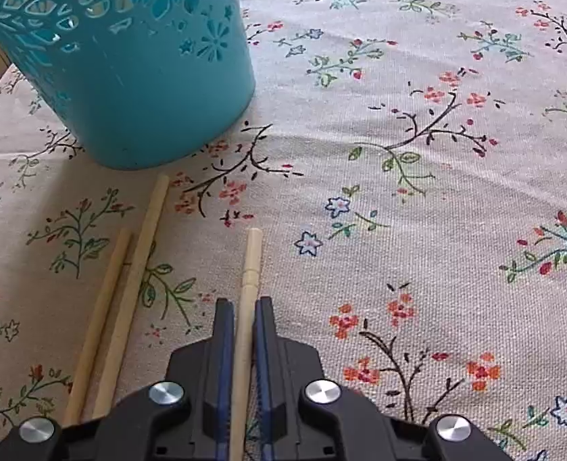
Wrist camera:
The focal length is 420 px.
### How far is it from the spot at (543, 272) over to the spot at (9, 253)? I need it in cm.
22.6 cm

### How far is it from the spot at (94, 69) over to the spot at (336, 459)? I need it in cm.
14.6 cm

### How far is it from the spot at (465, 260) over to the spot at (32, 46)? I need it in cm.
17.1 cm

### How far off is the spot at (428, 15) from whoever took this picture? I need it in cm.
21.4 cm

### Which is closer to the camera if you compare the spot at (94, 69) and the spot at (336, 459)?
the spot at (336, 459)

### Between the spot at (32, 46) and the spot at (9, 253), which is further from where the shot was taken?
the spot at (9, 253)

